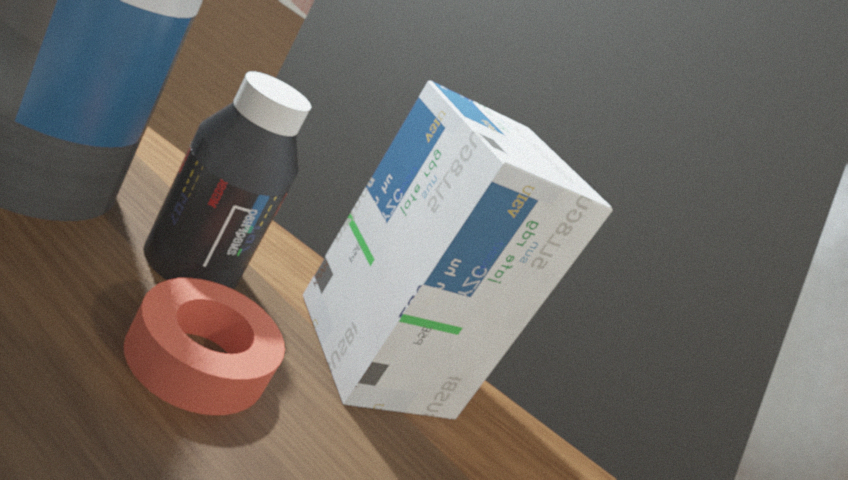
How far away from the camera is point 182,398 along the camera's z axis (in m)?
0.25

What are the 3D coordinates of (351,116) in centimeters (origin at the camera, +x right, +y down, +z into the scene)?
(-6.8, -11.5, 65.1)

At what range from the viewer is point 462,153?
284mm

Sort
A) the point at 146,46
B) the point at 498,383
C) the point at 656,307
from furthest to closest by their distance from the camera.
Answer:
the point at 498,383, the point at 656,307, the point at 146,46

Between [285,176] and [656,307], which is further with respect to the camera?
[656,307]

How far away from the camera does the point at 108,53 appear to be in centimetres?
27.5

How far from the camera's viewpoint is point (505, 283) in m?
0.30

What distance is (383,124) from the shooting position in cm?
64.2

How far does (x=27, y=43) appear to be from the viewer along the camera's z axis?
0.27m

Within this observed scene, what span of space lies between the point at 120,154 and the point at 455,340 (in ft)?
0.56

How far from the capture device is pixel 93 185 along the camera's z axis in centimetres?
30.9

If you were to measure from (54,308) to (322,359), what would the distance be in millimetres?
116

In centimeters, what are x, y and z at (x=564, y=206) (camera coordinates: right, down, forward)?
(5.8, -1.4, 28.7)

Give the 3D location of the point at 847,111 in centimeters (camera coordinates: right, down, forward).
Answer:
(31.6, -9.6, 52.1)

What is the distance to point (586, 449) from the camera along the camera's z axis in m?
0.65

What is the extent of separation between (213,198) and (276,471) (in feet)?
0.38

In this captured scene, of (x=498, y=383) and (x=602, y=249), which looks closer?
(x=602, y=249)

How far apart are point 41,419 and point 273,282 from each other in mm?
151

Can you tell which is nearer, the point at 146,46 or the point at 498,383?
the point at 146,46

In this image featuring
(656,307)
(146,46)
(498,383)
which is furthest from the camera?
(498,383)

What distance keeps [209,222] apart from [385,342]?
9.2 cm

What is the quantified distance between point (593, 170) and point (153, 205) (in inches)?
14.43

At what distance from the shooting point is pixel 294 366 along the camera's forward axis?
0.31 meters
